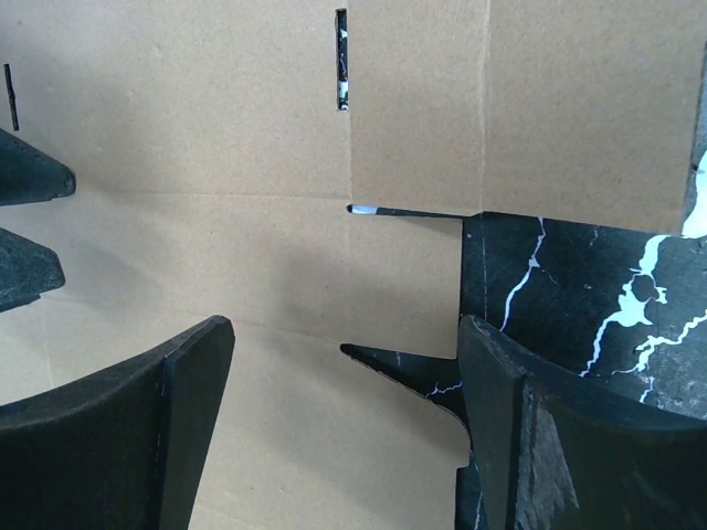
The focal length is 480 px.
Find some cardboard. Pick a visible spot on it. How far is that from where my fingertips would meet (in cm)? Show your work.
Where the fingertips would meet: at (341, 326), depth ≈ 14.9 cm
Cardboard: at (523, 99), depth ≈ 13.3 cm
Forward = object depth - fingertip depth = 13.3 - 14.9 = -1.6 cm
Right of the fingertips ≈ 5.2 cm
Down from the fingertips ≈ -6.5 cm
Distance = sqrt(forward^2 + right^2 + down^2) = sqrt((-1.6)^2 + 5.2^2 + (-6.5)^2) = 8.5 cm
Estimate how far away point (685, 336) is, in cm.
12.8
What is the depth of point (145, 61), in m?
0.186
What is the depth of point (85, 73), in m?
0.200
